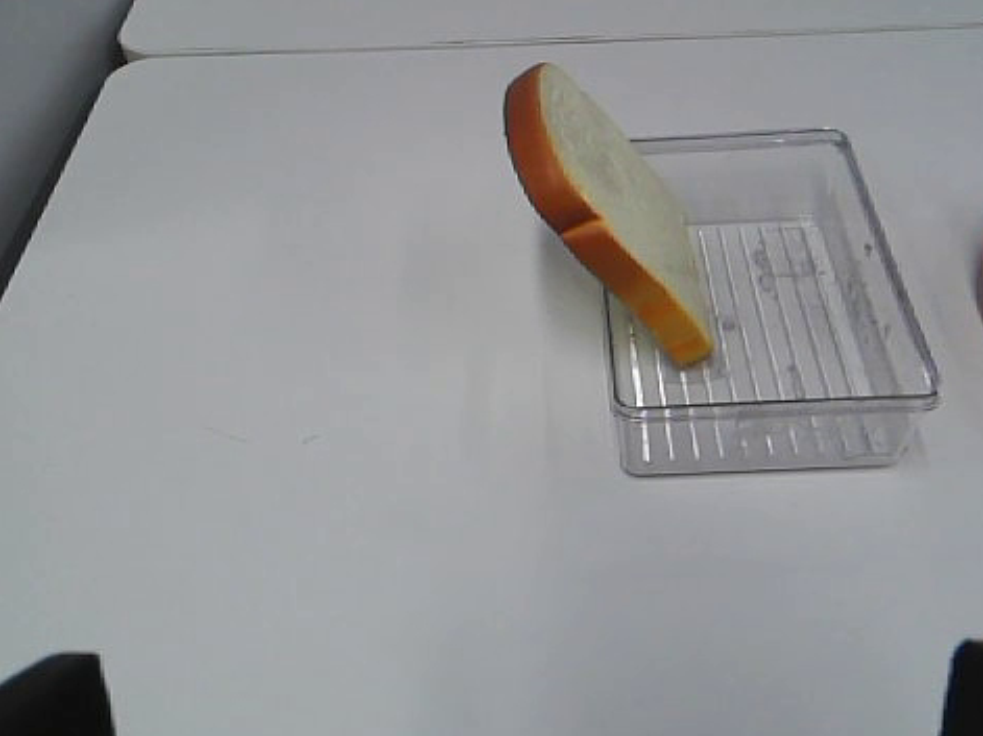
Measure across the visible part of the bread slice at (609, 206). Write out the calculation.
True size ≈ 13.9 cm
Edge pixels: (509, 86), (707, 323)
Size in the image = √((707 - 509)² + (323 - 86)²) = 309 px
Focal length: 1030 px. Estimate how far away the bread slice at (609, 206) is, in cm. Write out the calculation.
Depth = focal length × true size / size in the image = 1030 × 13.9 / 309 = 46.3 cm
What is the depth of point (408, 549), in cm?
43.4
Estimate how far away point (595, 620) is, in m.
0.408
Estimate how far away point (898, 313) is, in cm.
45.3
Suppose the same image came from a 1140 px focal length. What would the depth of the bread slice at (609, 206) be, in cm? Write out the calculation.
Depth = focal length × true size / size in the image = 1140 × 13.9 / 309 = 51.3 cm
